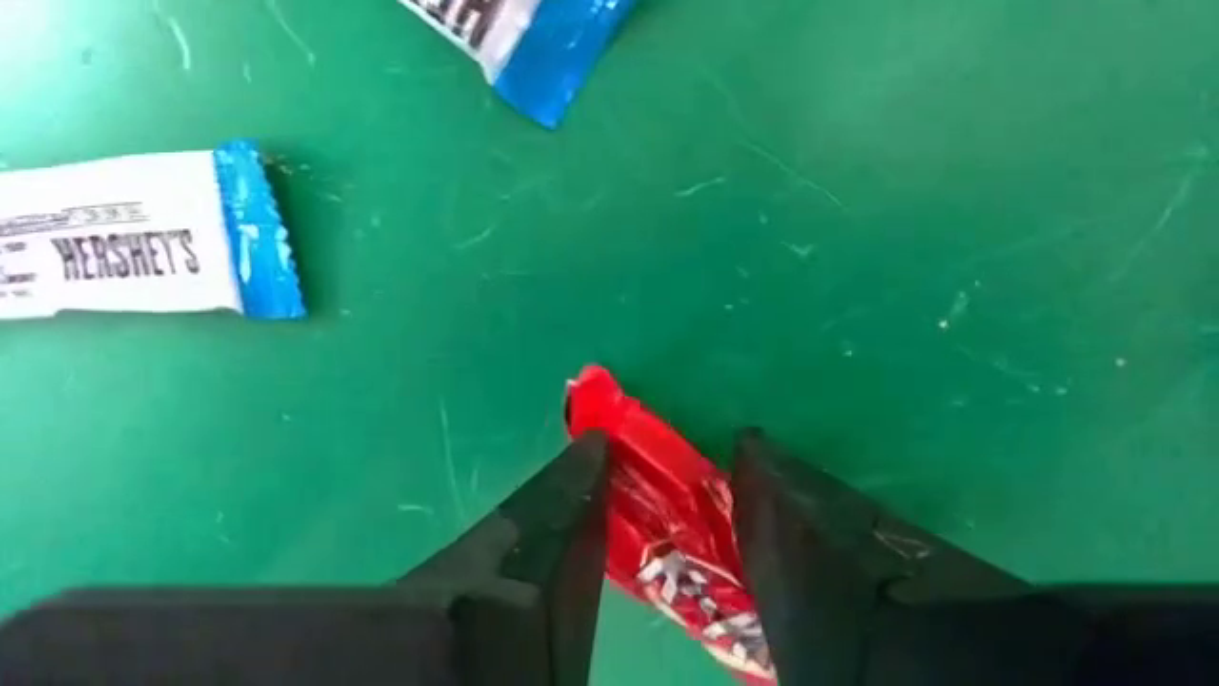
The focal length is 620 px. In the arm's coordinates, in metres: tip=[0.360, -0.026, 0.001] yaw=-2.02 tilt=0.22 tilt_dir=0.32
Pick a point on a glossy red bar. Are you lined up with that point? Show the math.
Glossy red bar: pixel (669, 534)
Spot straight below the gripper: (671, 456)
Error right in the picture ~ 0.001 m
Error up in the picture ~ -0.013 m
Picture right, in the arm's axes = (cos(yaw), sin(yaw)) = (cos(-2.02), sin(-2.02)) = (-0.434, -0.901)
Picture up, in the arm's axes = (-sin(yaw), cos(yaw)) = (0.901, -0.434)
Move = error right * picture right + error up * picture up = 0.001 * (-0.434, -0.901) + (-0.013) * (0.901, -0.434) = (-0.012, 0.005) m
New position = tip + move = (0.360, -0.026) + (-0.012, 0.005) = (0.348, -0.021) m
Length of the move = sqrt((-0.012)**2 + 0.005**2) = 0.013 m
Lined up (within 0.02 m)? 0.013 < 0.02, so yes
